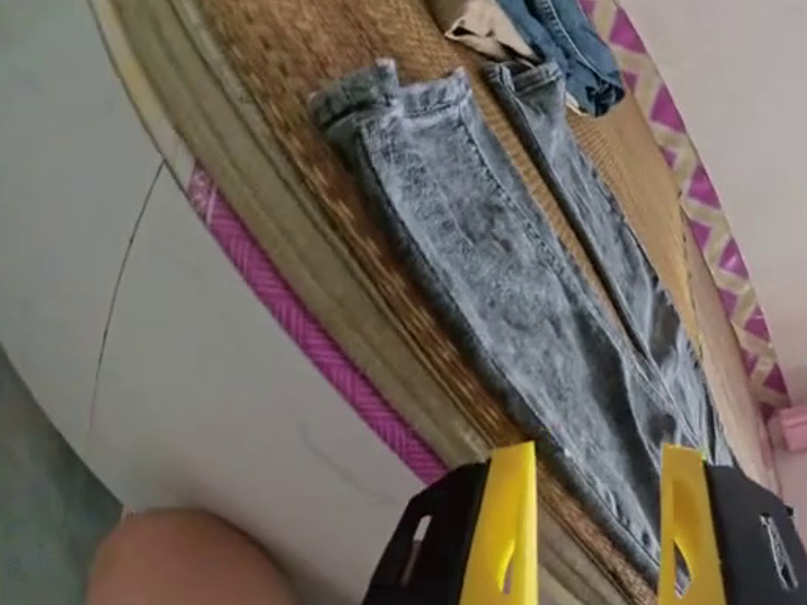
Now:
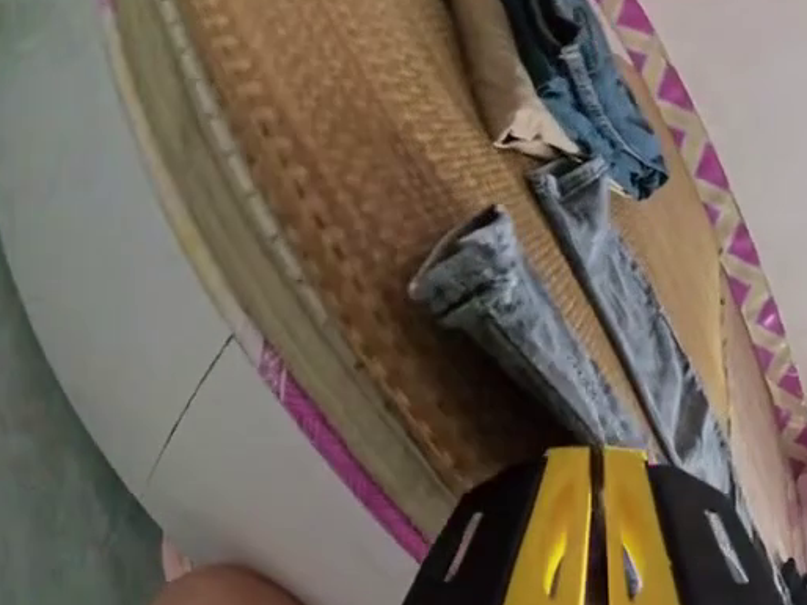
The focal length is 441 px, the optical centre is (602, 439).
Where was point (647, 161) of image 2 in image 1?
[603, 74]
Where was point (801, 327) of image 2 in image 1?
[764, 268]
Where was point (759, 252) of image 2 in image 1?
[718, 193]
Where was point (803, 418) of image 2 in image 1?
[770, 361]
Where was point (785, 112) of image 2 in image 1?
[741, 54]
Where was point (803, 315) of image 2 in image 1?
[765, 256]
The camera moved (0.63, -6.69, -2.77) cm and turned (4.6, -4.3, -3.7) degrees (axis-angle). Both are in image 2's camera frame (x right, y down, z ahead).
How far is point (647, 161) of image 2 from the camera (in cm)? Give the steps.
Same point in image 1: (603, 74)
Lens distortion: too large to triangulate
Depth by eye ≈ 48.8 cm
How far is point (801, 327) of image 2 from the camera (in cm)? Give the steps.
Same point in image 1: (764, 268)
Lens distortion: too large to triangulate
Depth by eye ≈ 197.7 cm
